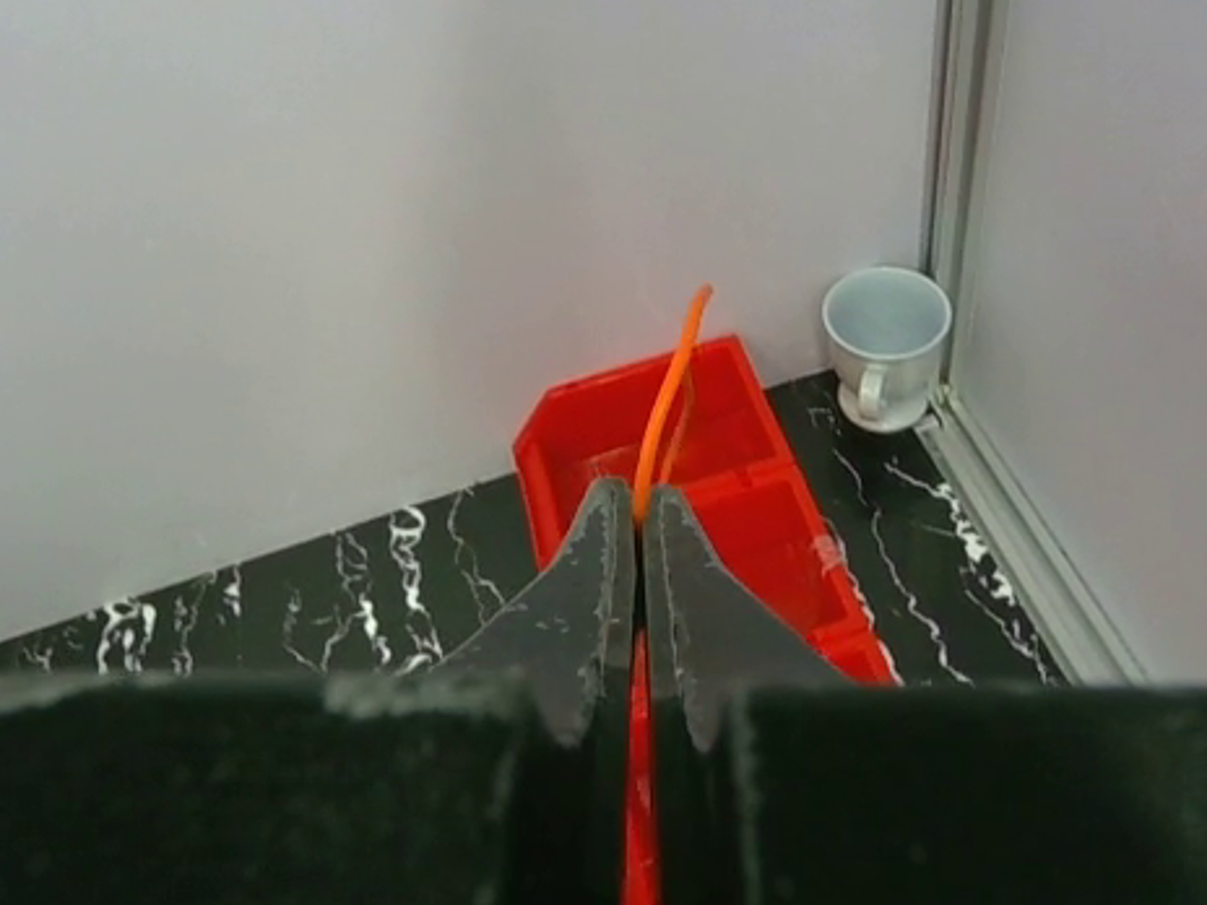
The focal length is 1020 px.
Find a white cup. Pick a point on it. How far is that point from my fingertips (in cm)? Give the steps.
Where the fingertips would meet: pixel (638, 508), depth ~ 14.9 cm
White cup: pixel (885, 313), depth ~ 72.2 cm
Ahead = object depth - fingertip depth = 72.2 - 14.9 = 57.3 cm
Right of the fingertips ~ 16.8 cm
Down from the fingertips ~ -6.3 cm
Distance = sqrt(ahead**2 + right**2 + down**2) = sqrt(57.3**2 + 16.8**2 + (-6.3)**2) = 60.0 cm
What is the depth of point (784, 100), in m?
0.60
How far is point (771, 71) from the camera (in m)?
0.59
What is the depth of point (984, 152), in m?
0.63
